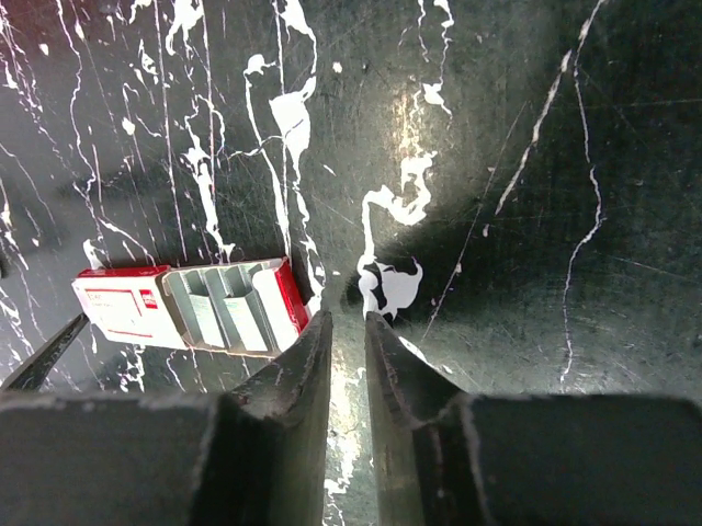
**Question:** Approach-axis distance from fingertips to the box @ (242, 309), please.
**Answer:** 1.3 cm.

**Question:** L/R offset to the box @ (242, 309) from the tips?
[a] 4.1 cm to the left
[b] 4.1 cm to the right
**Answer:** [a] 4.1 cm to the left

